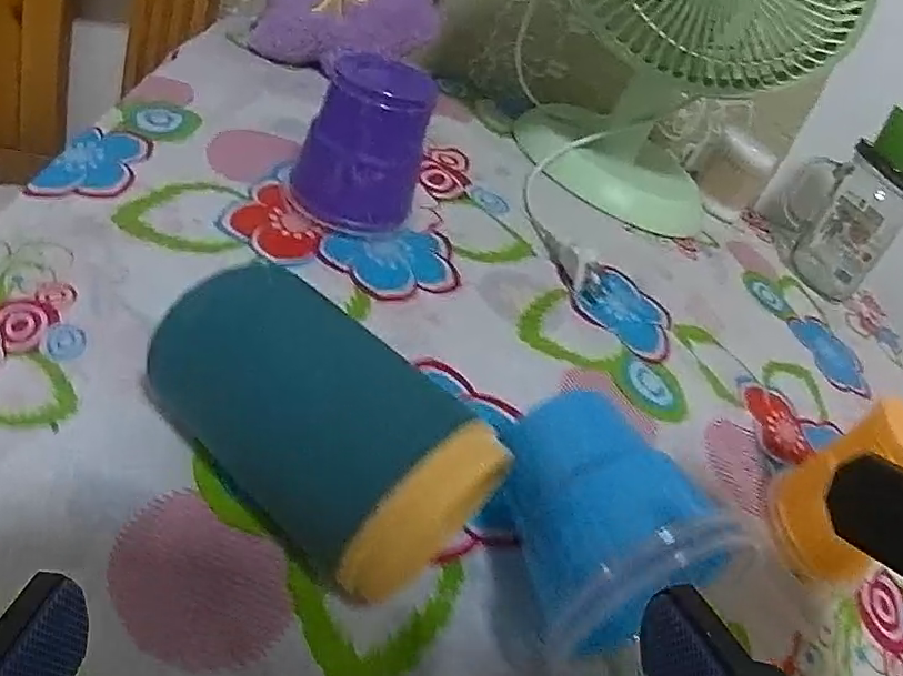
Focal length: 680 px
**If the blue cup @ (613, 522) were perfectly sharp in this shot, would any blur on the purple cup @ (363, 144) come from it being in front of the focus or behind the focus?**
behind the focus

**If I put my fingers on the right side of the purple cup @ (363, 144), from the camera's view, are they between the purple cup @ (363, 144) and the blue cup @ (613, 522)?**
yes

